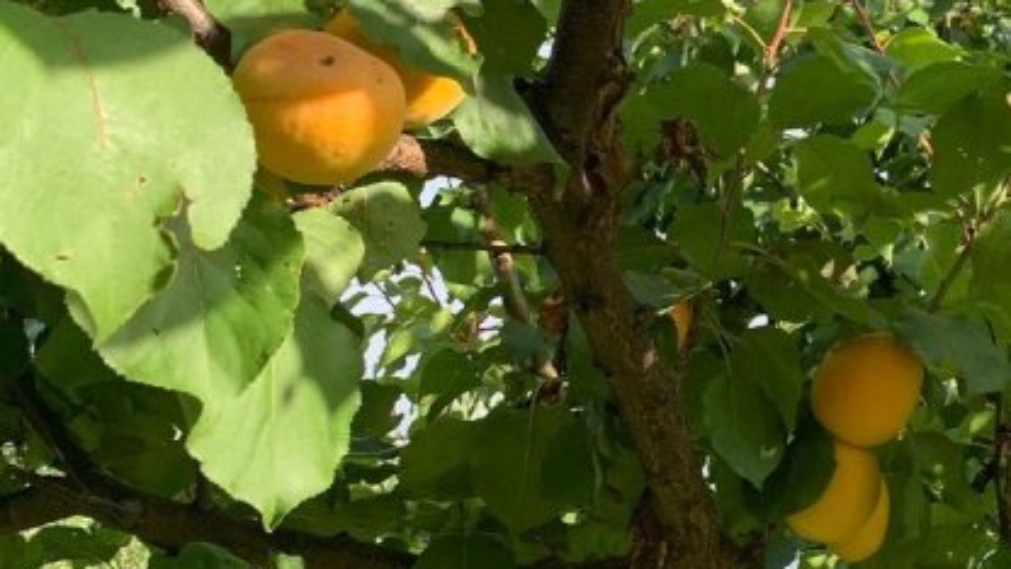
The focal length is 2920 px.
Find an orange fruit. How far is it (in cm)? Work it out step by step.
Position in the image: (319, 105)
Endpoints: (241, 57), (387, 149)
Apparent span = √((387 - 241)² + (149 - 57)²) = 173 px
Actual span ≈ 4.4 cm
Distance = focal length × actual span / apparent span = 2920 × 4.4 / 173 = 74.3 cm
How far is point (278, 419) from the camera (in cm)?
78.9
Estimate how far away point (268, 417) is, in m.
0.788
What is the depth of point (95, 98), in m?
0.658
